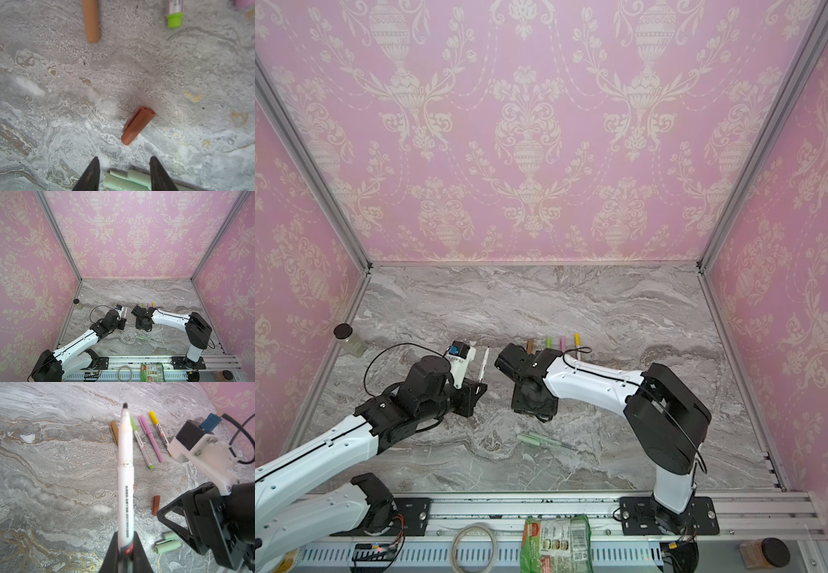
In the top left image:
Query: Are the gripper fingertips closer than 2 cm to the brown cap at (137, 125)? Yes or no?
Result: no
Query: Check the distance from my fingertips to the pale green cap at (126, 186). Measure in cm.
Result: 6.6 cm, roughly.
